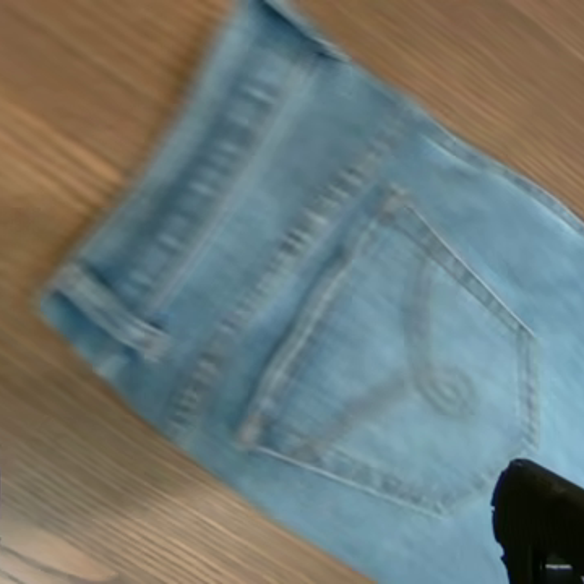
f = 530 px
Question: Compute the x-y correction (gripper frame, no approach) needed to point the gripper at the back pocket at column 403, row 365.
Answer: Right 3.2 in; down 3.4 in.

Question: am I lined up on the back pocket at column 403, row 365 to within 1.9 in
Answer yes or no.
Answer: No.

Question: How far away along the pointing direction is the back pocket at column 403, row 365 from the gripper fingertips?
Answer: 6.5 in.

